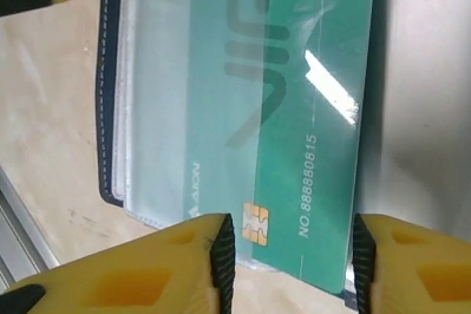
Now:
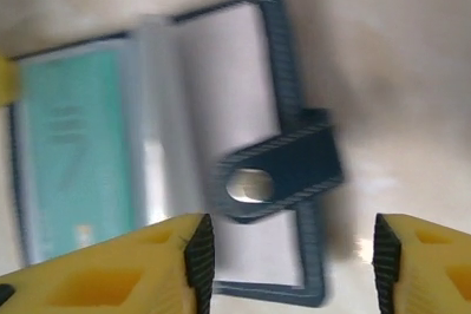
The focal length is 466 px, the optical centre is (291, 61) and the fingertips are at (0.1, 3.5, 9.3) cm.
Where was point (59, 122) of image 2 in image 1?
[176, 17]
